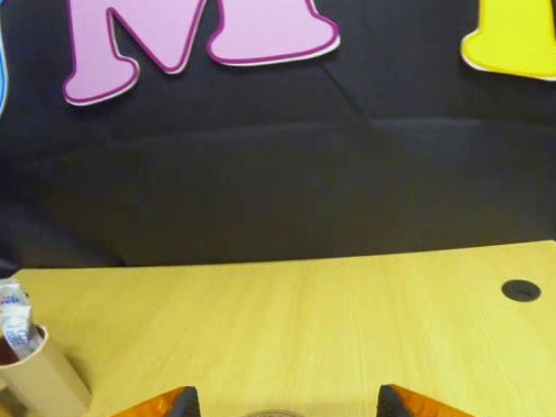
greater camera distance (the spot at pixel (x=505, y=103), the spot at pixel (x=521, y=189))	The spot at pixel (x=521, y=189).
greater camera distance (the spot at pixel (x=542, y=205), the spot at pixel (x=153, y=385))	The spot at pixel (x=542, y=205).
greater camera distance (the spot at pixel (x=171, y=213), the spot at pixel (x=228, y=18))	The spot at pixel (x=171, y=213).
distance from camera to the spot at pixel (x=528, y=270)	40.2 centimeters.
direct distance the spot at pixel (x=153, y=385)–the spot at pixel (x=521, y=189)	56.5 centimeters.
